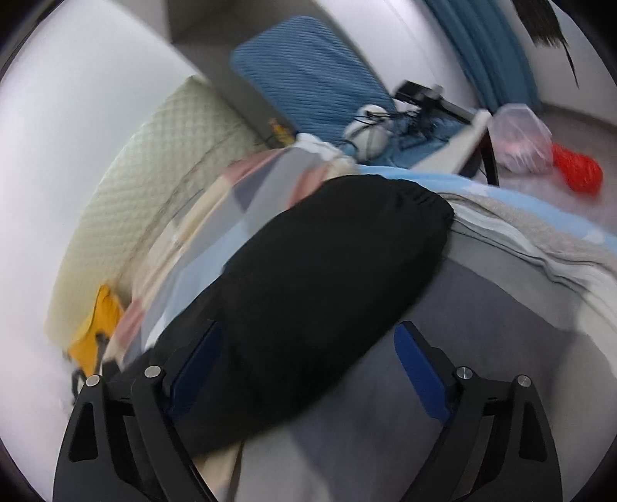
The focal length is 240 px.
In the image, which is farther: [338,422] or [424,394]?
[338,422]

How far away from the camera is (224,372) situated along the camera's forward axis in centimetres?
13.8

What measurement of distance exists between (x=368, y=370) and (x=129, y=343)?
2.326 feet

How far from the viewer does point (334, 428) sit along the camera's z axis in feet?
0.39

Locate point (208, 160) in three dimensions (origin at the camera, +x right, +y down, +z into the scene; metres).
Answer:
(-0.391, -0.393, 0.853)

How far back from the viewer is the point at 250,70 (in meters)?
0.47

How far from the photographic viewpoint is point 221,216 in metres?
0.49

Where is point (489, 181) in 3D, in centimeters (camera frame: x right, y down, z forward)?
(59.1, -24.3, 56.3)

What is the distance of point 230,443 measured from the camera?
0.14 m

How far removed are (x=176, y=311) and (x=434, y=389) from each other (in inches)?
16.18

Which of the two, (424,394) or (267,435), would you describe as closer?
(424,394)

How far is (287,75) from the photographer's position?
511 millimetres

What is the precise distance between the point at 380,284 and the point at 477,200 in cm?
11.1

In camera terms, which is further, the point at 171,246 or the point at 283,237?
the point at 171,246

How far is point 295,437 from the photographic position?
12.9 centimetres

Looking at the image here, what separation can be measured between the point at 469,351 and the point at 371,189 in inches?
5.45

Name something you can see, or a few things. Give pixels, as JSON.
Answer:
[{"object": "clear plastic bag", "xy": [521, 139]}]

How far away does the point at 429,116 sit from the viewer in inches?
18.05
